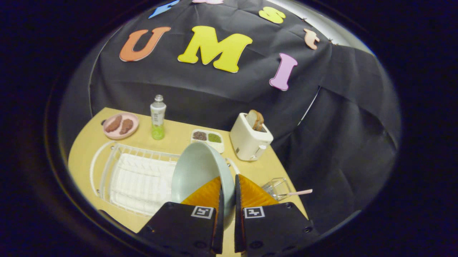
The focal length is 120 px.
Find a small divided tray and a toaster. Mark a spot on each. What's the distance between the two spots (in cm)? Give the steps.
Small divided tray: pixel (207, 137), depth ≈ 58.6 cm
Toaster: pixel (250, 139), depth ≈ 47.5 cm
Offset across the image ≈ 20.3 cm
Depth offset = 58.6 − 47.5 = 11.1 cm
Total distance = √(offset across the image² + depth offset²) = √(20.3² + 11.1²) = 23.1 cm
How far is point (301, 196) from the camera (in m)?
0.673
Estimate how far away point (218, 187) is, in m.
0.111
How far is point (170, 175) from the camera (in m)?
0.324
